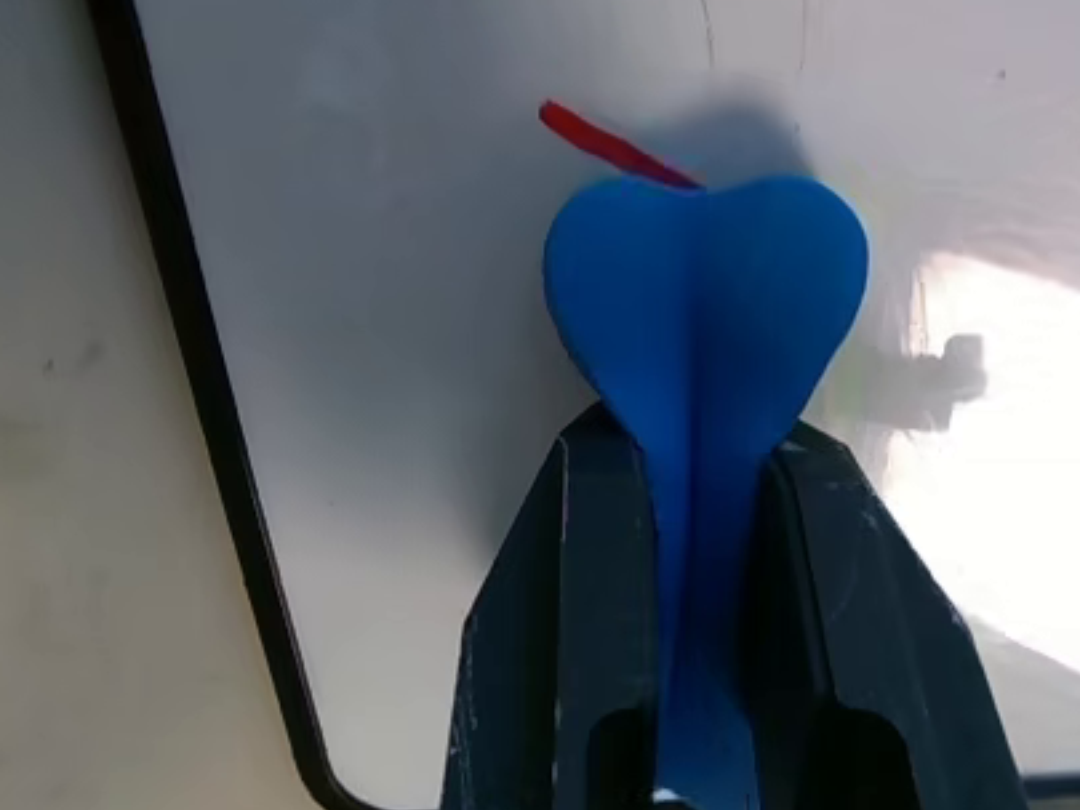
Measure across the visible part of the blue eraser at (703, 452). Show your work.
Physical span: about 6.6 cm
Opposite edges: (698, 805), (707, 190)
Span in pixels = sqrt((707 - 698)^2 + (805 - 190)^2) = 615 px
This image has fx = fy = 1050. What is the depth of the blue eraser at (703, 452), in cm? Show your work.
Distance = focal length * physical span / span in pixels = 1050 * 6.6 / 615 = 11.3 cm
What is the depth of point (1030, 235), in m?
0.127
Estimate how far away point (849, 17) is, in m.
0.116
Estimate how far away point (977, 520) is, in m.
0.142
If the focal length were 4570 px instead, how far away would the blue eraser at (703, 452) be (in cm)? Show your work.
Distance = focal length * physical span / span in pixels = 4570 * 6.6 / 615 = 49.0 cm
